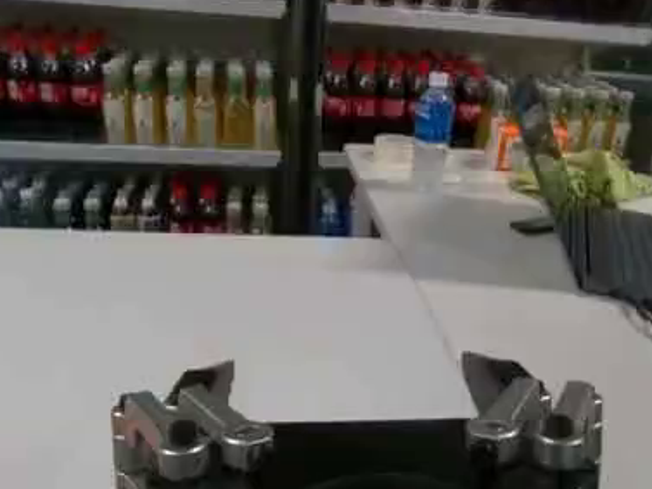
Q: Could you estimate how far the surface at 428,367 is from the camera in centimetres?
A: The depth is 51.4 centimeters.
Q: Estimate the true distance between the surface at 6,204 and the surface at 108,481. Give it in centimetres.
A: Looks like 125.8 centimeters.
Q: What's the distance from my viewpoint to the surface at 434,351 in centimetres?
A: Depth: 54.0 centimeters.
Q: In terms of distance to the camera, which is greater: the surface at 47,361 or the surface at 6,204?
A: Looks like the surface at 6,204.
